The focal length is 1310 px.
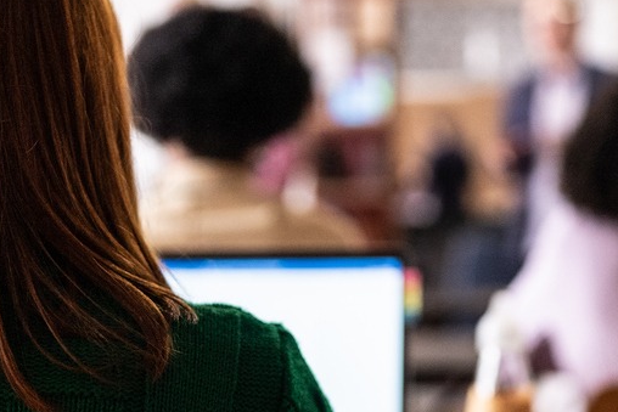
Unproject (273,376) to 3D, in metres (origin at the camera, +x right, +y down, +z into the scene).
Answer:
(-0.03, 0.13, 1.00)

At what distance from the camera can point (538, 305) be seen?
2.47 metres

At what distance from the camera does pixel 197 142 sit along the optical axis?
7.79ft

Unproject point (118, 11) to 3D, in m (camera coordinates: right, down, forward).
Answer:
(-0.16, -0.16, 1.11)

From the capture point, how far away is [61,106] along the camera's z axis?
100 cm

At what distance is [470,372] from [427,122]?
5955 millimetres

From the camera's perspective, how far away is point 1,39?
39.0 inches

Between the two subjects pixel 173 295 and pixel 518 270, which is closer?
pixel 173 295

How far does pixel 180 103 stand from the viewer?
7.72 feet

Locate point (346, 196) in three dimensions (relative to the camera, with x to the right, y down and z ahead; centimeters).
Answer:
(19, -5, 654)

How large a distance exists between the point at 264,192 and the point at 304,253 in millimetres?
657

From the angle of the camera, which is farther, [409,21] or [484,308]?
[409,21]

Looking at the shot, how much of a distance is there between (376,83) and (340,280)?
4826 mm

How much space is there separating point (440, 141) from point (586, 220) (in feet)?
16.3

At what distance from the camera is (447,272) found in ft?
17.8

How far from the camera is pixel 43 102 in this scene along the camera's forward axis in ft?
3.25

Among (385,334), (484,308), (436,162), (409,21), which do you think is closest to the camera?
(385,334)

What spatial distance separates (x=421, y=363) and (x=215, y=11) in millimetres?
1096

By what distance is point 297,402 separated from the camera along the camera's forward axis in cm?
101

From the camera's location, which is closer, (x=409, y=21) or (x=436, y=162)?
(x=436, y=162)

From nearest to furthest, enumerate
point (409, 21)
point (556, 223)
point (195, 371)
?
point (195, 371) → point (556, 223) → point (409, 21)

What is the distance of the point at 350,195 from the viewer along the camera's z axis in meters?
6.54

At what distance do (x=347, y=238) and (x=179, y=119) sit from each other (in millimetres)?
381
